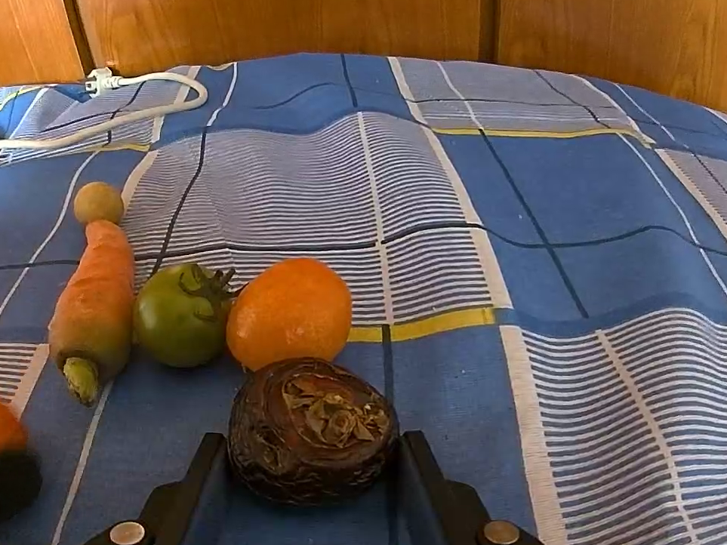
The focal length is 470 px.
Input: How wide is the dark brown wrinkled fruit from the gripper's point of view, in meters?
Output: 0.041
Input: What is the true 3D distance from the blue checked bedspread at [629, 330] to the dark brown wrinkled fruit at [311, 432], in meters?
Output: 0.119
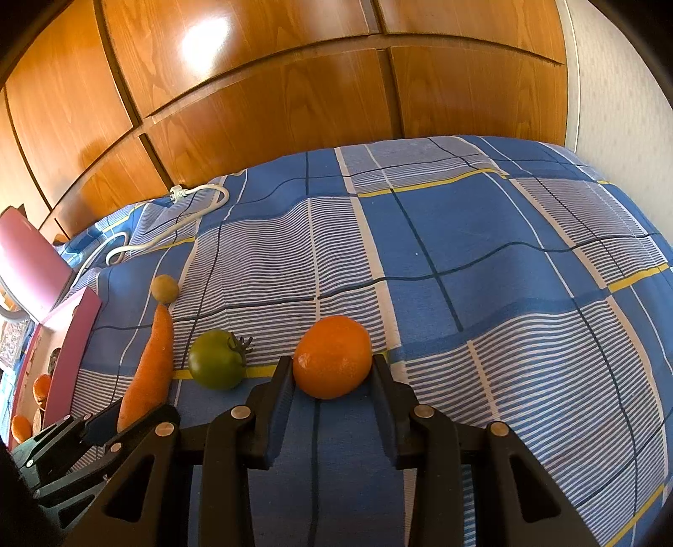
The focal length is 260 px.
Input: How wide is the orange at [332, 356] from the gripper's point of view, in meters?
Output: 0.033
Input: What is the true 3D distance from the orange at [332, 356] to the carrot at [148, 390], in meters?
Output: 0.112
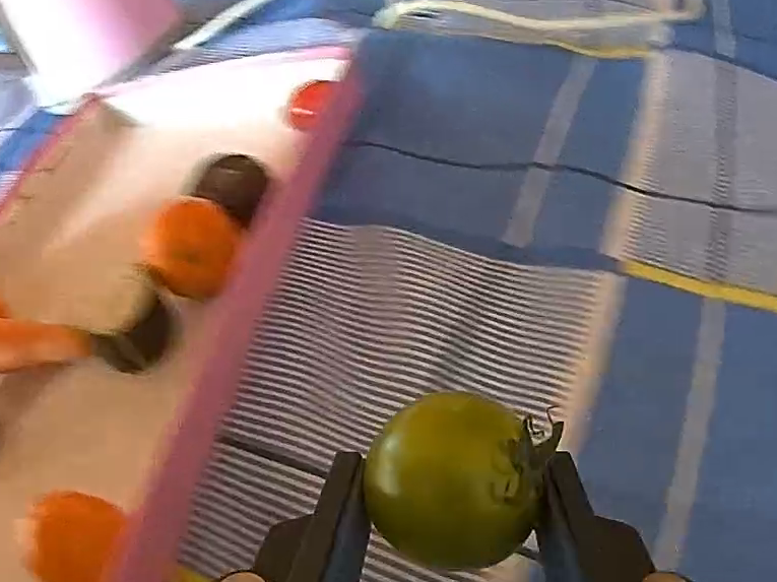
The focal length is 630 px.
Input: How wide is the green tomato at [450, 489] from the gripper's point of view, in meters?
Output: 0.031
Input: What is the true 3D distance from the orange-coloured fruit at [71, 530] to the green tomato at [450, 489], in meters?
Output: 0.122
